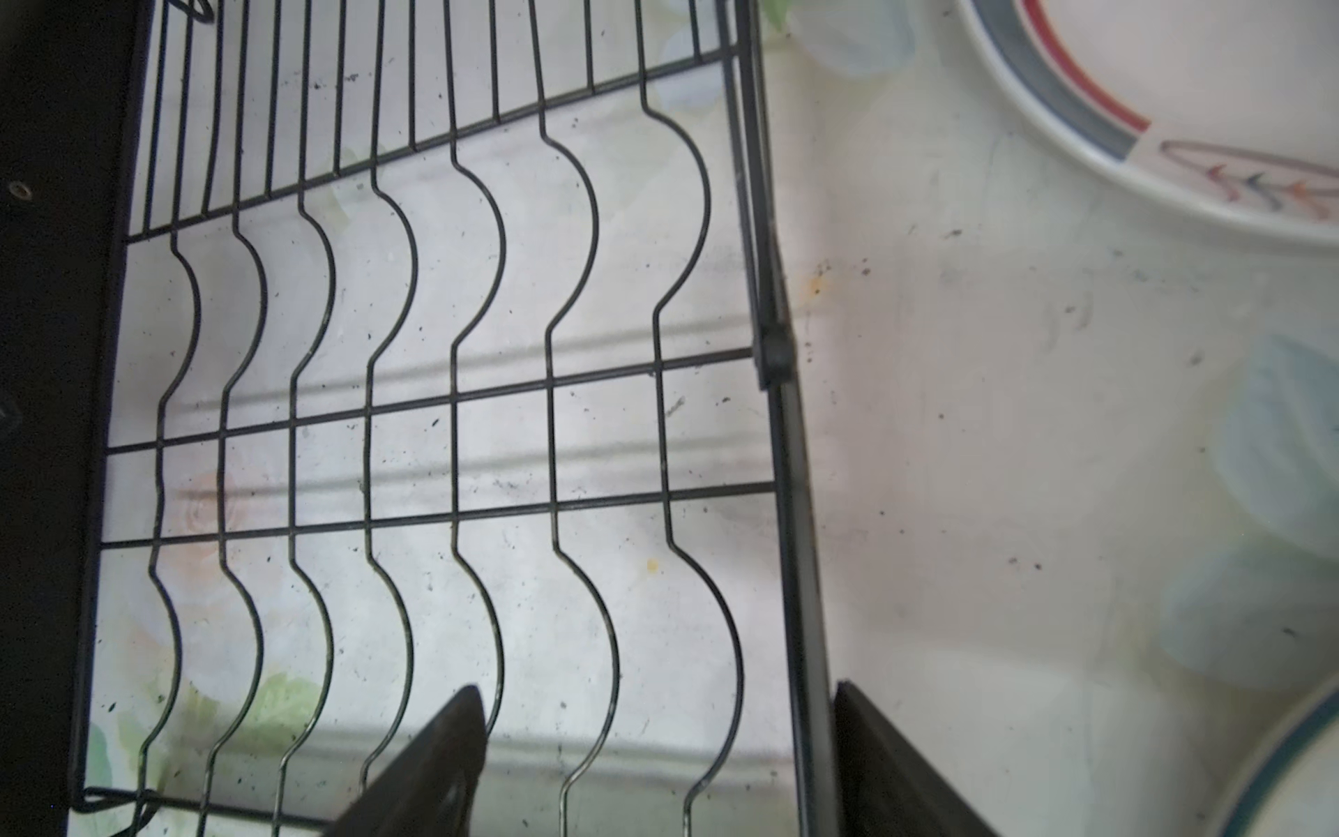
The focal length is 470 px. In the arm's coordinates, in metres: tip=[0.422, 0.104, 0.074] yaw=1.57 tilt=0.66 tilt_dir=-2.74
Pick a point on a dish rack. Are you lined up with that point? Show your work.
Dish rack: at (374, 184)
Going straight down, the gripper lands at: (704, 636)
Error right in the image ≈ -0.134 m
Error up in the image ≈ 0.165 m
Image right, in the arm's axes = (cos(yaw), sin(yaw)) = (cos(1.57), sin(1.57)) = (0.001, 1.000)
Image up, in the arm's axes = (-sin(yaw), cos(yaw)) = (-1.000, 0.001)
Move = error right × image right + error up × image up = -0.134 × (0.001, 1.000) + 0.165 × (-1.000, 0.001) = (-0.165, -0.134) m
Target = tip + move = (0.422, 0.104) + (-0.165, -0.134) = (0.257, -0.030) m
Distance to move = √((-0.165)² + (-0.134)²) = 0.213 m
Lined up (within 0.02 m)? 0.213 ≥ 0.02, so no
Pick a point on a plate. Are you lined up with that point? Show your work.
Plate: at (1188, 94)
Going straight down, the gripper lands at: (704, 636)
Error right in the image ≈ 0.134 m
Error up in the image ≈ 0.141 m
Image right, in the arm's axes = (cos(yaw), sin(yaw)) = (cos(1.57), sin(1.57)) = (0.001, 1.000)
Image up, in the arm's axes = (-sin(yaw), cos(yaw)) = (-1.000, 0.001)
Move = error right × image right + error up × image up = 0.134 × (0.001, 1.000) + 0.141 × (-1.000, 0.001) = (-0.141, 0.134) m
Target = tip + move = (0.422, 0.104) + (-0.141, 0.134) = (0.281, 0.238) m
Distance to move = √((-0.141)² + 0.134²) = 0.195 m
Lined up (within 0.02 m)? 0.195 ≥ 0.02, so no
